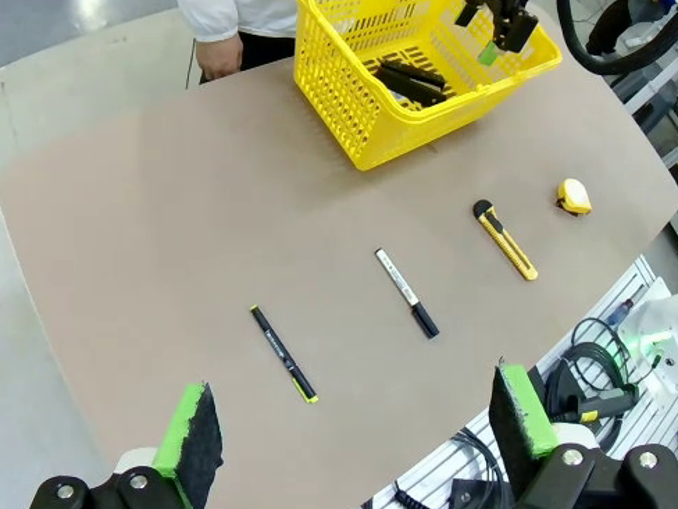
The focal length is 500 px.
Find the depth of pixel 67,419.
1.218 m.

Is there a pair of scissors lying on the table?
No, I don't see any scissors.

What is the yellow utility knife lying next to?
It is lying on the table next to a small yellow tape measure.

What's the camera depth reading for pixel 398,338?
0.638 m.

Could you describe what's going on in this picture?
A robot's gripper with green and black fingertips hovers over a brownish table holding several small items, including two pens and a utility knife. A yellow plastic container stands at the far edge, with another gripper above it. Someone in a white top is standing beside the table, and cables and equipment are visible off to the side.

i need the depth for pixel 79,406
0.498 m.

What's the distance from my viewpoint to the basket at 343,74?
0.586 m.

